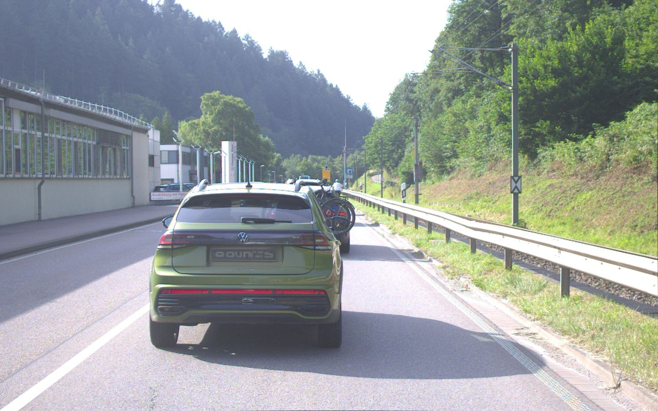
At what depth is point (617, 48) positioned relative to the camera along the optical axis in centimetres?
7290

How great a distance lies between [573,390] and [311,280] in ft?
7.48

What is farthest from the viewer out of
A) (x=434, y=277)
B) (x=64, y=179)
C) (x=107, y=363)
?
(x=64, y=179)

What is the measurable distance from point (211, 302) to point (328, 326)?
38.2 inches

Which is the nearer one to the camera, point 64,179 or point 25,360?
point 25,360

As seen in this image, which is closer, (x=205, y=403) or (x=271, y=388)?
(x=205, y=403)

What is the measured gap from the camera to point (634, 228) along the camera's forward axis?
3913cm

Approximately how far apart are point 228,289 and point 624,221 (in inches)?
1381

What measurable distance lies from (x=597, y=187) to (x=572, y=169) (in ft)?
35.7

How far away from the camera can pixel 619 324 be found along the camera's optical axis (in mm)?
10898

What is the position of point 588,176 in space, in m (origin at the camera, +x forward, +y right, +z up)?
(62.25, 13.90, 1.30)

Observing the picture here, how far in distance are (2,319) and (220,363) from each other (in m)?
4.20

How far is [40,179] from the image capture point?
126 feet

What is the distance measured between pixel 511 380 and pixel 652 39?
2598 inches

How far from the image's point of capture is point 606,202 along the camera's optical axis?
51.2 metres

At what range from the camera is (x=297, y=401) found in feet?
27.5

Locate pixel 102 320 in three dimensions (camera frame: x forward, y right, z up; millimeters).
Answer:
(12877, -2457, -1296)

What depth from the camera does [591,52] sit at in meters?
72.8

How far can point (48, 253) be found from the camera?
78.9 feet

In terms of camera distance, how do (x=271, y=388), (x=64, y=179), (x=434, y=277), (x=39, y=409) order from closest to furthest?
(x=39, y=409)
(x=271, y=388)
(x=434, y=277)
(x=64, y=179)

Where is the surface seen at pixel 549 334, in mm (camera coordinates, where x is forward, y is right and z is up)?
(11664, 2210, -1317)

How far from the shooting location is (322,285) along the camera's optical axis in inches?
384

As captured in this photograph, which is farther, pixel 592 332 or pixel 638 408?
pixel 592 332
